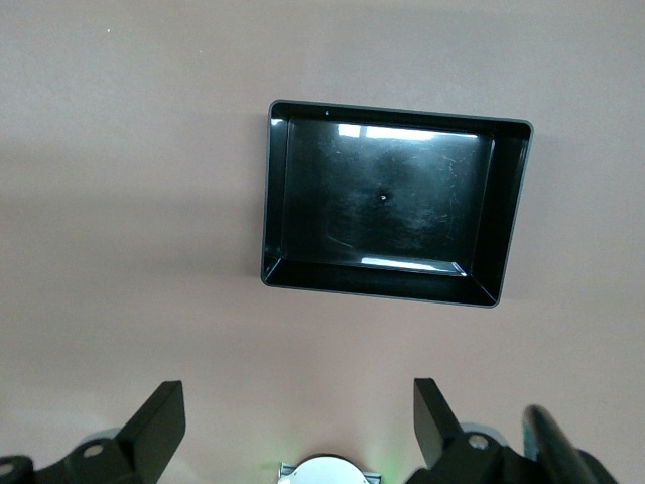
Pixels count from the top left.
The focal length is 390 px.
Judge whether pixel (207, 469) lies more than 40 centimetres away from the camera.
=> Yep
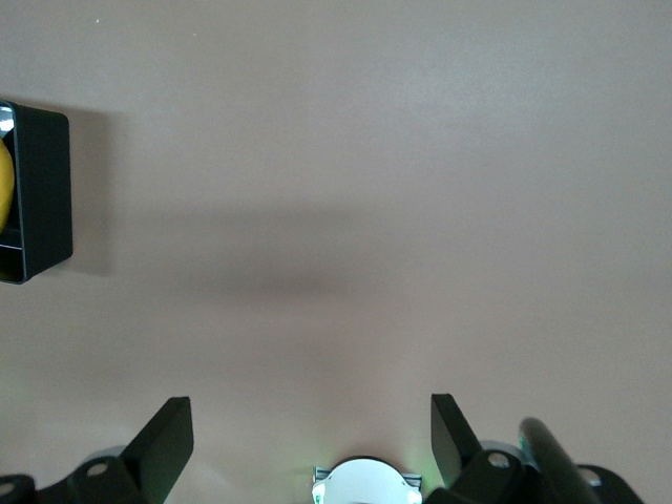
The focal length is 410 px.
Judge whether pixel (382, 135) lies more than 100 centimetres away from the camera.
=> Nope
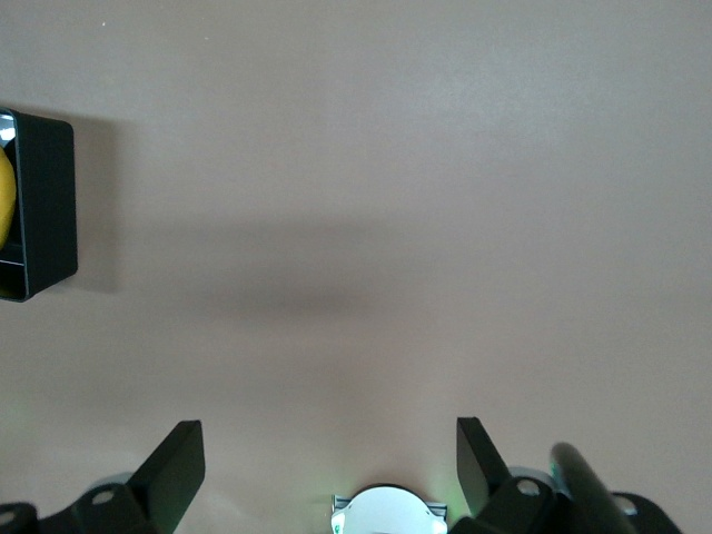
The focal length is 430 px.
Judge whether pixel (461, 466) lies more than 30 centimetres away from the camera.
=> Nope
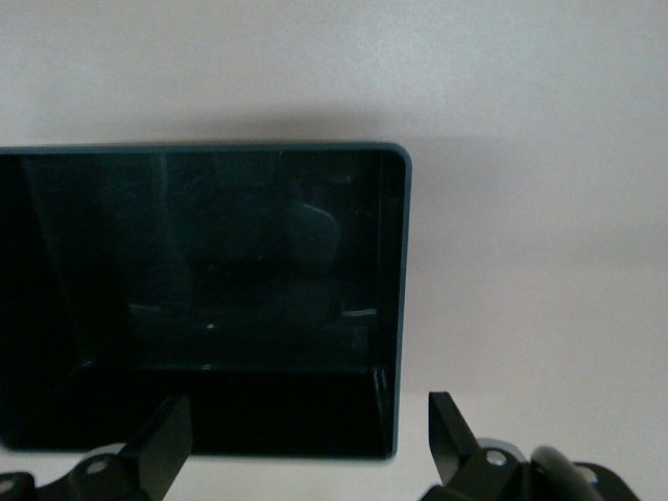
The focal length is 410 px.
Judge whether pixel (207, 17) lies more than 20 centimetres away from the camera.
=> Yep
